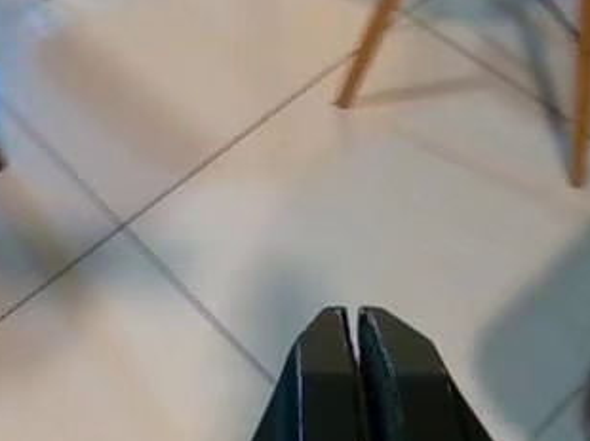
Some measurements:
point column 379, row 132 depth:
101.4 centimeters
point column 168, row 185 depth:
100.7 centimeters
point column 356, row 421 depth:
8.1 centimeters
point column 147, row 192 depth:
100.3 centimeters
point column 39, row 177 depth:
102.6 centimeters
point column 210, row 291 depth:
93.2 centimeters
